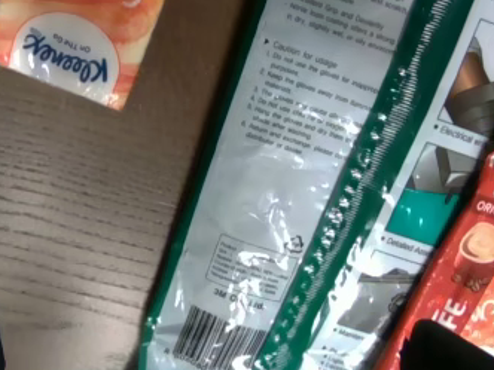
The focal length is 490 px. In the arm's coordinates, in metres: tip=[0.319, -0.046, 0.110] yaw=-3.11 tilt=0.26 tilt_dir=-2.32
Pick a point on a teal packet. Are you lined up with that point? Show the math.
Teal packet: pixel (351, 138)
Going straight down, the gripper lands at: (144, 178)
Error right in the image ~ 0.078 m
Error up in the image ~ 0.022 m
Image right, in the arm's axes = (cos(yaw), sin(yaw)) = (cos(-3.11), sin(-3.11)) = (-1.000, -0.032)
Image up, in the arm's axes = (-sin(yaw), cos(yaw)) = (0.032, -1.000)
Move = error right * image right + error up * image up = 0.078 * (-1.000, -0.032) + 0.022 * (0.032, -1.000) = (-0.077, -0.024) m
New position = tip + move = (0.319, -0.046) + (-0.077, -0.024) = (0.242, -0.070) m
Length of the move = sqrt((-0.077)**2 + (-0.024)**2) = 0.081 m
Lined up (within 0.02 m)? 0.081 >= 0.02, so no
